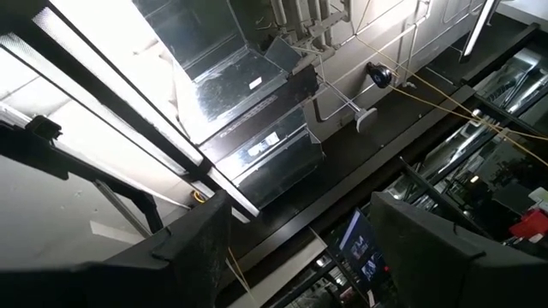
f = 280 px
The z-distance from the camera to point (110, 162) is 2.31 m.
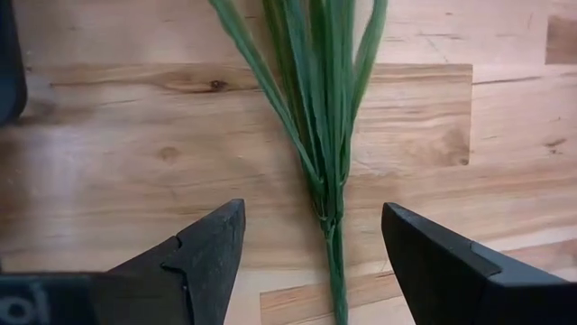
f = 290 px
The z-distance from the camera to point (535, 137) is 0.14 m.
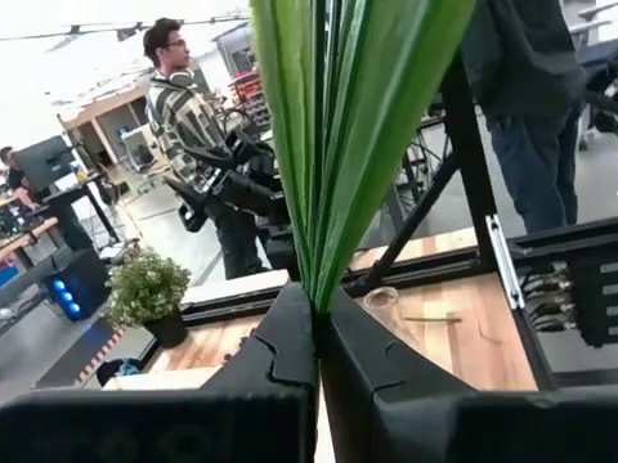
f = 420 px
The z-distance from the camera to point (216, 149) is 0.68 m.
